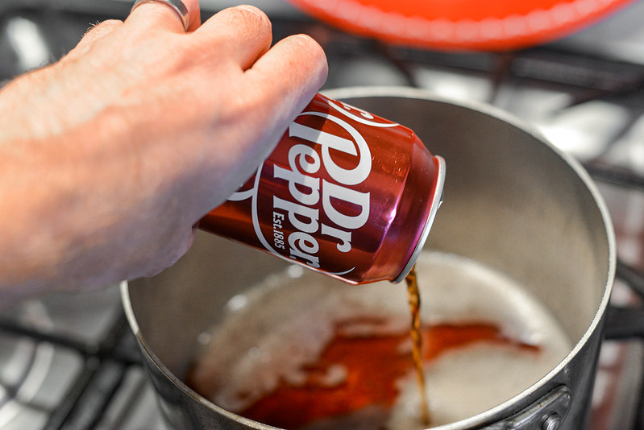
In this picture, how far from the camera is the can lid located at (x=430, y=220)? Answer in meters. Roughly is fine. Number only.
0.41
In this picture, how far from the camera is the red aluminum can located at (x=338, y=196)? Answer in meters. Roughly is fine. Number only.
0.39
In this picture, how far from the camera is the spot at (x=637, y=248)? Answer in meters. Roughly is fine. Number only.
0.55
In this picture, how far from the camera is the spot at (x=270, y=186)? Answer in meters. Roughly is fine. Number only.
0.39
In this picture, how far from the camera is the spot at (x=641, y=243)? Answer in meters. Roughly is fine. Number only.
0.56
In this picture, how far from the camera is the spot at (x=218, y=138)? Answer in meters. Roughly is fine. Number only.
0.34
